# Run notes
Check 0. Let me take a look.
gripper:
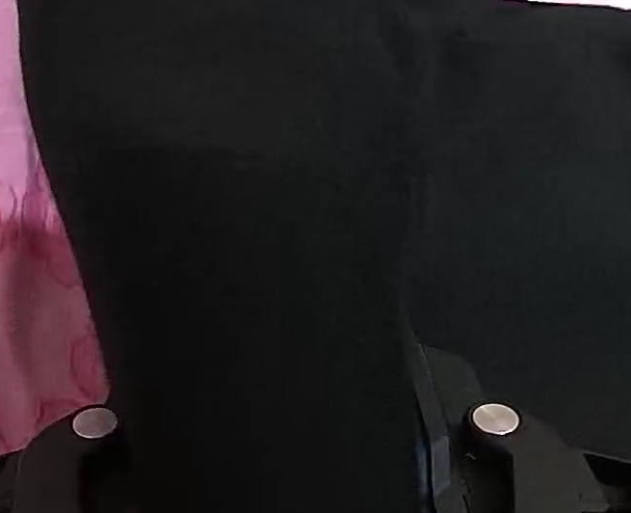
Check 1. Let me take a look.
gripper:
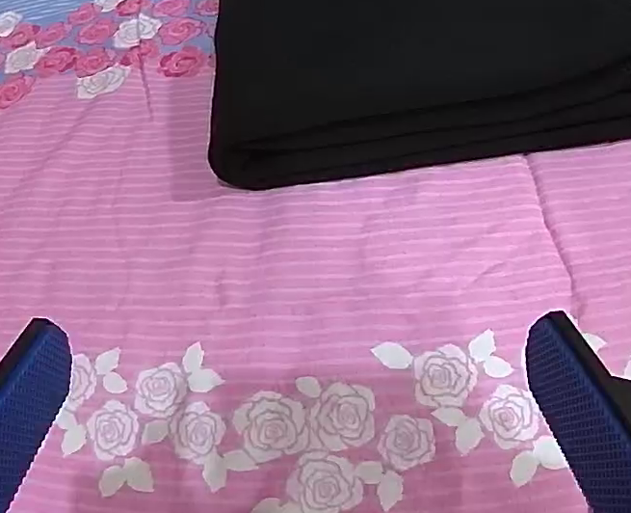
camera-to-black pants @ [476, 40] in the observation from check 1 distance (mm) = 255
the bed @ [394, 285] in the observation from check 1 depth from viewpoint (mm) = 236
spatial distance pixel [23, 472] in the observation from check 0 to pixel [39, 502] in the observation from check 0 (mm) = 7
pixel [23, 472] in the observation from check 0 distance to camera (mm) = 72
